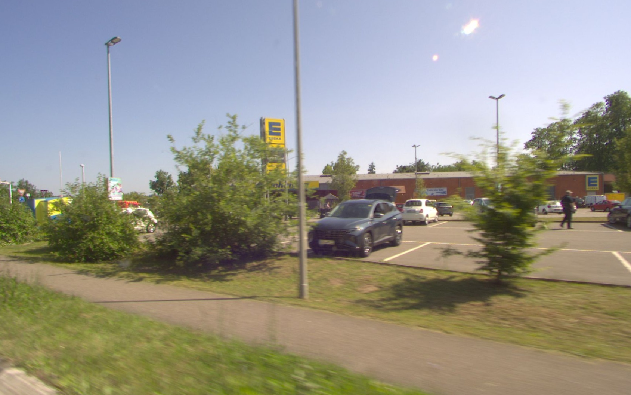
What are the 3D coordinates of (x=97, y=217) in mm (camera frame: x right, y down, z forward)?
(-7835, 697, 13015)

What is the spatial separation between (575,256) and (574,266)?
165 cm

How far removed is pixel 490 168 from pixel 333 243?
457cm

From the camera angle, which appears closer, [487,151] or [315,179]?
[487,151]

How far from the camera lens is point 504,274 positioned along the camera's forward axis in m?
7.05

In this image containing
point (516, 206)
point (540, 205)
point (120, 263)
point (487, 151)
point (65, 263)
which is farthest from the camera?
point (120, 263)

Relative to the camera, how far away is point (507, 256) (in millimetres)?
6855

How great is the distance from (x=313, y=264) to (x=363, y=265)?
1.33m

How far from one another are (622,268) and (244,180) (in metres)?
9.61

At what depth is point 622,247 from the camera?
12055mm

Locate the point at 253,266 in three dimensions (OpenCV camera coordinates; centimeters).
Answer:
(-170, 182, 1003)

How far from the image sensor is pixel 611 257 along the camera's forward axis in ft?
33.5

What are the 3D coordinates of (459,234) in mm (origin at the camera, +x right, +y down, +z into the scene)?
(6444, 1608, 16514)

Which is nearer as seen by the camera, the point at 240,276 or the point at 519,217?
the point at 519,217

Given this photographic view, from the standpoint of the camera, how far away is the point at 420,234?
16.7 m

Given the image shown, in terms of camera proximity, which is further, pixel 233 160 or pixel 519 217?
pixel 233 160

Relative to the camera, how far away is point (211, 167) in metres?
10.6

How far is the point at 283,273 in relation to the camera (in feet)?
30.2

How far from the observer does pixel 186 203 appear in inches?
407

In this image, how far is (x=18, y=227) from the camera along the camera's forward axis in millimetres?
18880

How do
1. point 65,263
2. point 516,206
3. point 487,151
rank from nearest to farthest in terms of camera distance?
1. point 516,206
2. point 487,151
3. point 65,263

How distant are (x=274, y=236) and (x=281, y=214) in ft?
2.64

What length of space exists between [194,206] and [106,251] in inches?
168
